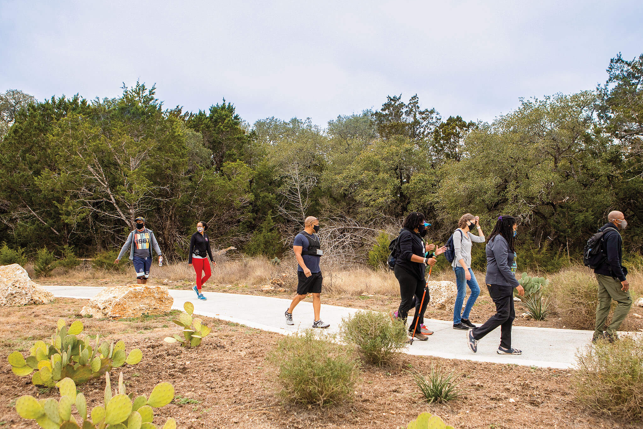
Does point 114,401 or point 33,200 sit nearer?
point 114,401

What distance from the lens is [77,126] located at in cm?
2261

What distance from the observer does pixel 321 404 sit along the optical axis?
11.8 feet

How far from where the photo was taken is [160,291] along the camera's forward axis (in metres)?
7.85

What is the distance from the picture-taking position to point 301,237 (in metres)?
6.60

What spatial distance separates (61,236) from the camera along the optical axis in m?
24.6

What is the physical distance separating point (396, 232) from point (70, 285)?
13.5 metres

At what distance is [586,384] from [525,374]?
3.01ft

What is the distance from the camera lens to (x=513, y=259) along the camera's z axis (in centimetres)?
539

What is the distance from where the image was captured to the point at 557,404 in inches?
145

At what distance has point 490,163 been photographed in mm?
21158

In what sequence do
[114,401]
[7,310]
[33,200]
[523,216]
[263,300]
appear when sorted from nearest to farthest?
[114,401] < [7,310] < [263,300] < [523,216] < [33,200]

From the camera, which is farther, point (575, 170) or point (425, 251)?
point (575, 170)

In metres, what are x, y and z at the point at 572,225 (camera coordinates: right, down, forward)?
(12.12, 0.54, 20.54)

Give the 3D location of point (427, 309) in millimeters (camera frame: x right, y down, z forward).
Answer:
(2153, 1920, 8703)

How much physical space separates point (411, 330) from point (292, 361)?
8.82 feet

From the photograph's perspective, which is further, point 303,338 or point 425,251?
point 425,251

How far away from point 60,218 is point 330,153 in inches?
657

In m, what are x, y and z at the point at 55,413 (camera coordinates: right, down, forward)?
(-1.50, 1.12, 2.50)

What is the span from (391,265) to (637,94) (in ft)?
84.0

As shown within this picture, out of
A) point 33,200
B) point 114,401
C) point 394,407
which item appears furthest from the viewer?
point 33,200

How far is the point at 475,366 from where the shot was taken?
15.6 feet

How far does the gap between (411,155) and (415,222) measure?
21274 millimetres
